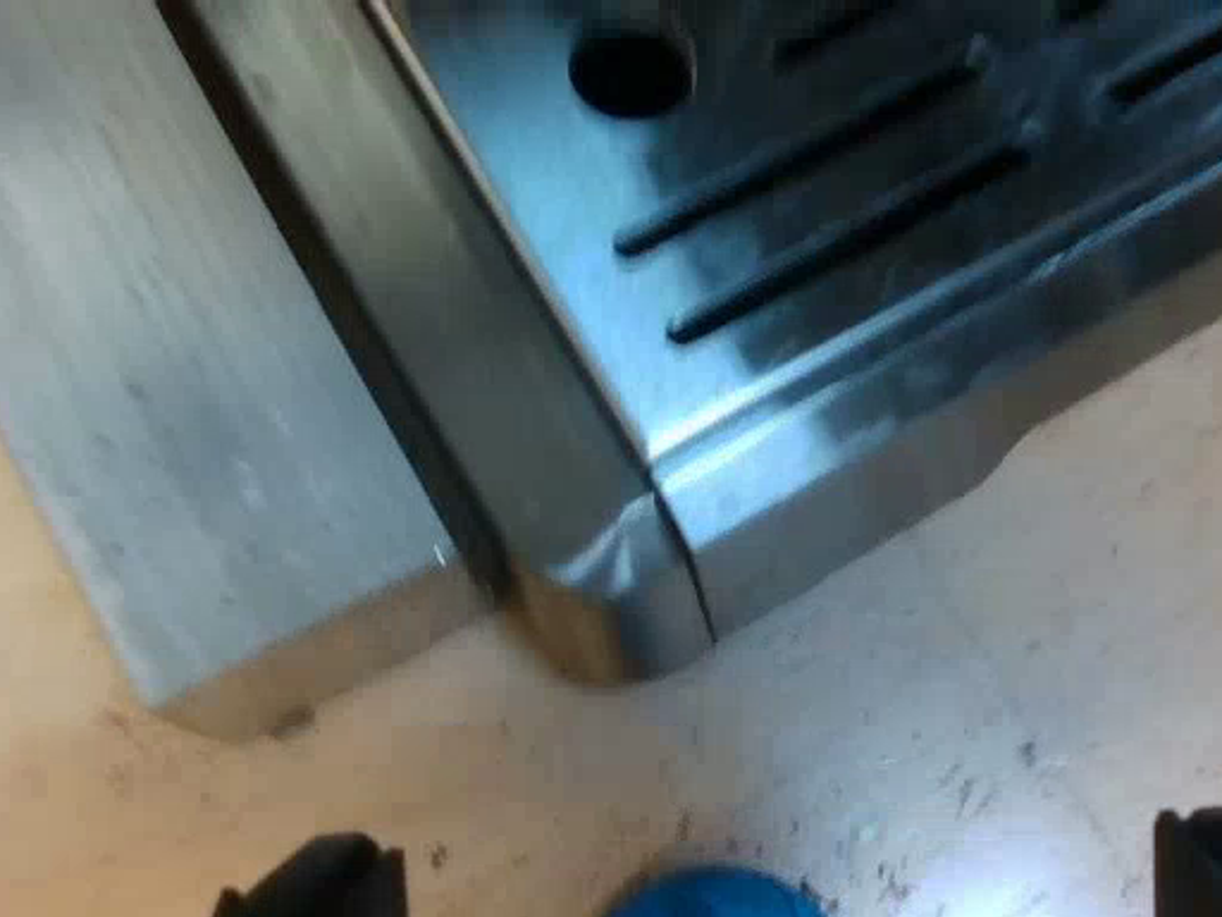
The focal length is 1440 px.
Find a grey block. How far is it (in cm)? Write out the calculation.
Location: (163, 407)
Edges: (6, 440), (297, 265)
Size in the image = sqrt((297 - 6)^2 + (440 - 265)^2) = 340 px
Real size: about 5.0 cm
Depth = focal length * real size / size in the image = 1440 * 5.0 / 340 = 21.2 cm
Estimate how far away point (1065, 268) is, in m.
0.231
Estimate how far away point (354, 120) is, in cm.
22.8
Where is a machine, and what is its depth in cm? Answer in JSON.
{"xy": [927, 239], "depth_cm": 22.8}
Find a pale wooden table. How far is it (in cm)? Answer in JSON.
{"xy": [1118, 598], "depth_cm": 28.0}
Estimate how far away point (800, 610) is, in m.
0.275
